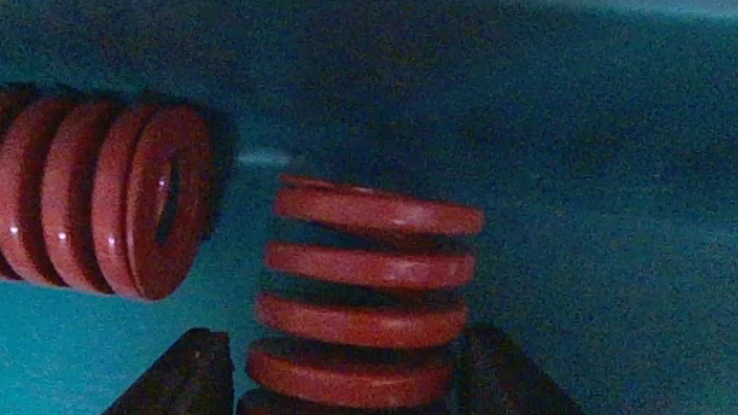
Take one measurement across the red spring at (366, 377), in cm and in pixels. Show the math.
True size ≈ 2.6 cm
Edge pixels: (250, 358), (446, 391)
Size in pixels = sqrt((446 - 250)^2 + (391 - 358)^2) = 199 px
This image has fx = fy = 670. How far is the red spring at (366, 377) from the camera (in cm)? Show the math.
Depth = focal length * true size / size in pixels = 670 * 2.6 / 199 = 8.8 cm
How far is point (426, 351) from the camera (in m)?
0.089
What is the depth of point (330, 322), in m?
0.083
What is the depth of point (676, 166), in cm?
9.4
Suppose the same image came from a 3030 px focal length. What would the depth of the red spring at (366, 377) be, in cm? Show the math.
Depth = focal length * true size / size in pixels = 3030 * 2.6 / 199 = 39.6 cm
